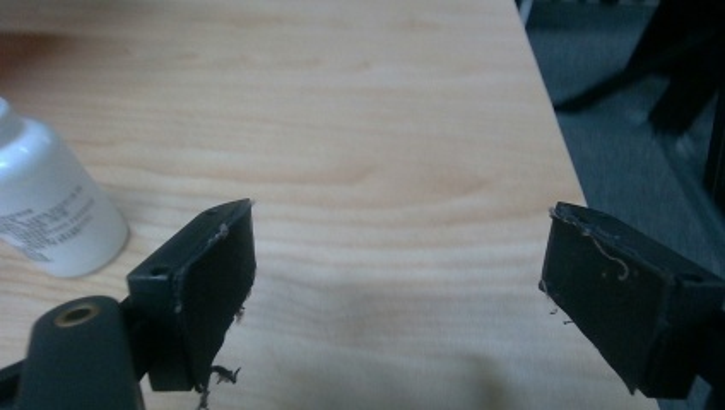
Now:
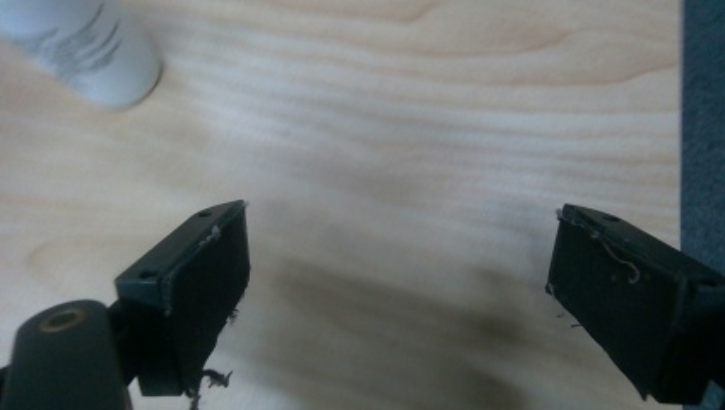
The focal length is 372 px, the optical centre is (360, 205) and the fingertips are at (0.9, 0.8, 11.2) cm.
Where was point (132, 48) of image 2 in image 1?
[102, 223]
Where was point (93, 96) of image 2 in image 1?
[53, 268]
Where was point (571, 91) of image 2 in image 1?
[500, 224]
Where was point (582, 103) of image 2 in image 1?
[511, 233]
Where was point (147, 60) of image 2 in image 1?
[115, 233]
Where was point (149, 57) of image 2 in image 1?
[118, 230]
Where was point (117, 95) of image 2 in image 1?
[77, 266]
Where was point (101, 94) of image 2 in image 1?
[62, 266]
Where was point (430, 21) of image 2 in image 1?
[371, 181]
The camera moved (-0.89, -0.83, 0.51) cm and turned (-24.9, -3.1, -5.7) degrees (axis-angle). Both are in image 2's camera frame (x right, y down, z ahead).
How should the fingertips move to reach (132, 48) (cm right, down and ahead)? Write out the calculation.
Same point in image 1: (102, 223)
Lens distortion: small
With the camera's turn undone = (102, 223) rotated by (24.9, 3.1, 5.7) degrees = (117, 29)
Disparity in y = 29 - 48 = -19 px
Pixels from centre = 29 - 205 = -176 px
Depth = (focal length * move down - pixels from centre * move ahead) / disparity = (372 * (-0.83) - (-176) * 0.51) / (-19) = (-308.76 - (-89.76)) / (-19) = -219 / (-19) = 11.5 cm
Right of the camera = (x - centre x) * depth / focal length = (132 - 360) * 11.5 / 372 = -7.0 cm
Down from the camera = (y - centre y) * depth / focal length = (48 - 205) * 11.5 / 372 = -4.9 cm
From the fingertips = (right, down, depth) - fingertips = (-7.0, -4.9, 11.5) - (0.9, 0.8, 11.2) = (-7.9, -5.7, 0.3) cm
Would closing now pinch that exact spot? no
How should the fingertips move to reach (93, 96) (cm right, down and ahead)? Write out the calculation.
Same point in image 1: (53, 268)
Lens distortion: small, but the parallax is too slight for a reliable depth
Estimated depth ~ 12.3 cm
Right of the camera = (x - centre x) * depth / focal length = (93 - 360) * 12.3 / 372 = -8.8 cm
Down from the camera = (y - centre y) * depth / focal length = (96 - 205) * 12.3 / 372 = -3.6 cm
From the fingertips = (right, down, depth) - fingertips = (-8.8, -3.6, 12.3) - (0.9, 0.8, 11.2) = (-9.7, -4.4, 1.1) cm
Would closing now pinch that exact spot? no
